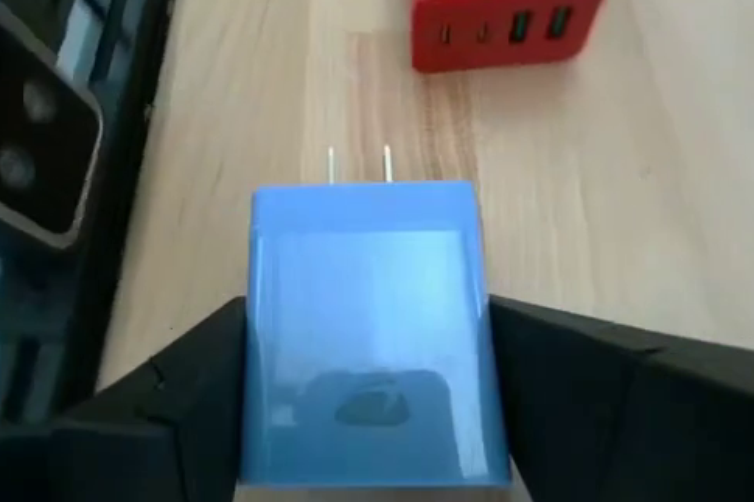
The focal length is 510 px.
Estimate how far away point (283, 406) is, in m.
0.087
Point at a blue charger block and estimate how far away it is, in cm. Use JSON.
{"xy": [367, 347], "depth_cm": 9.0}
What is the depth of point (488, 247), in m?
0.122
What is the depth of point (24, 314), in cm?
13.1
